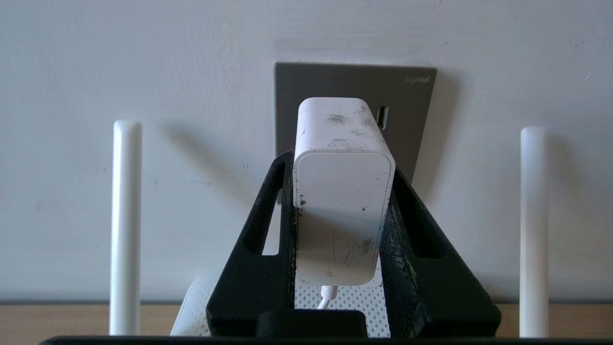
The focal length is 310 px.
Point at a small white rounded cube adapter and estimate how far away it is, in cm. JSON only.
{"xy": [343, 159], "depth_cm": 9.2}
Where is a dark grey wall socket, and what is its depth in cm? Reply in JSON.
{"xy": [392, 87], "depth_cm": 17.0}
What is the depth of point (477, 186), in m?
0.21
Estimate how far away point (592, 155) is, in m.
0.20
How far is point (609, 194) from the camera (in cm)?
21.9
